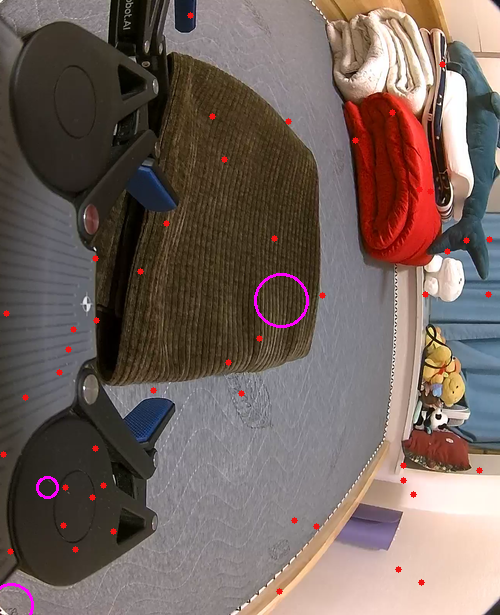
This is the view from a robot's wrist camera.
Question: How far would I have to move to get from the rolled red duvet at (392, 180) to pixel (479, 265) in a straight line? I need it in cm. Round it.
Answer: 39 centimetres.

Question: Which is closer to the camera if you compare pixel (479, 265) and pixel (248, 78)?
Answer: Pixel (248, 78).

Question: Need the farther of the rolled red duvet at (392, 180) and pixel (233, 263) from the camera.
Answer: The rolled red duvet at (392, 180).

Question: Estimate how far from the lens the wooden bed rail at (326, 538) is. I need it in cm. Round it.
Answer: 61 centimetres.

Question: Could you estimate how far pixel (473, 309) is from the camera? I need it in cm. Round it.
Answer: 143 centimetres.

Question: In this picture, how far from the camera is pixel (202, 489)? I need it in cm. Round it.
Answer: 33 centimetres.

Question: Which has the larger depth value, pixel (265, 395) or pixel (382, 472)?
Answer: Pixel (382, 472).

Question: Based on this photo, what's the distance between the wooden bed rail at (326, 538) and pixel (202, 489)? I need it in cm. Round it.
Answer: 60 centimetres.

